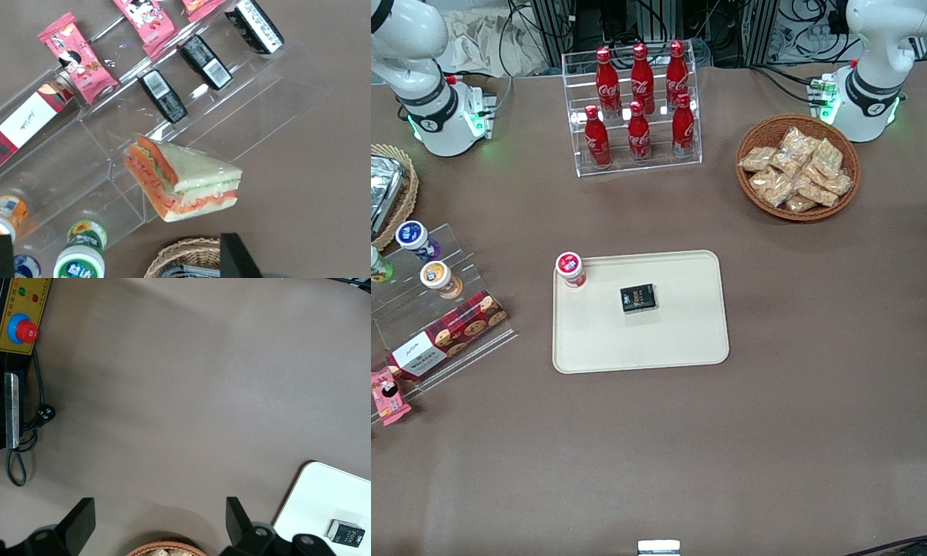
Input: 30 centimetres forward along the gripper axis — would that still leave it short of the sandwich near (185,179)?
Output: no
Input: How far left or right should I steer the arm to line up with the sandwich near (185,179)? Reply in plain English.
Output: The lateral move that lines the hand up with the sandwich near (185,179) is 5.1 centimetres to the right.
